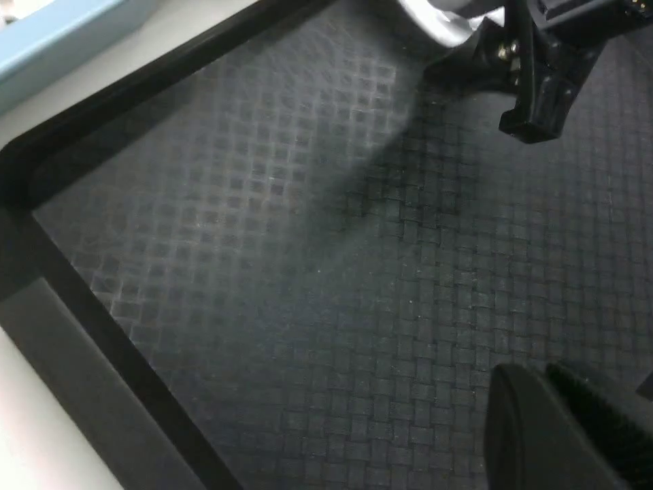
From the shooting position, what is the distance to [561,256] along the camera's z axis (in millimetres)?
353

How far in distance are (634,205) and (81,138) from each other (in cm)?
31.5

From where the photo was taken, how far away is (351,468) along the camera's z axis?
29.6 cm

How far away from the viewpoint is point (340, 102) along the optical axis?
347mm

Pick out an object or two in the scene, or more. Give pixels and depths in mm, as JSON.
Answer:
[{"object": "black tray", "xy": [281, 272], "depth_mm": 313}]

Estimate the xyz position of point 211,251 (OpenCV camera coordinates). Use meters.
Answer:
(-0.058, 0.003, 0.308)

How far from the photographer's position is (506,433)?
0.105m

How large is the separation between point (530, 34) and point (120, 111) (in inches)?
7.89

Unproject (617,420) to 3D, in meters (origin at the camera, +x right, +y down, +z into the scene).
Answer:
(0.045, 0.027, 0.096)

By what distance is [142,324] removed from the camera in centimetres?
29.2

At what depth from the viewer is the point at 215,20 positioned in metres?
0.344

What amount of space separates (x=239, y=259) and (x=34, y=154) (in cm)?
11.1

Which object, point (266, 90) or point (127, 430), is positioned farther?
point (266, 90)

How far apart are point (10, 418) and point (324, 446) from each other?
14.3cm

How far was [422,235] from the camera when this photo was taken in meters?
0.337

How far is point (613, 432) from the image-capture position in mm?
94

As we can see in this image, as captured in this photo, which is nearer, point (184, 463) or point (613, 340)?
point (184, 463)
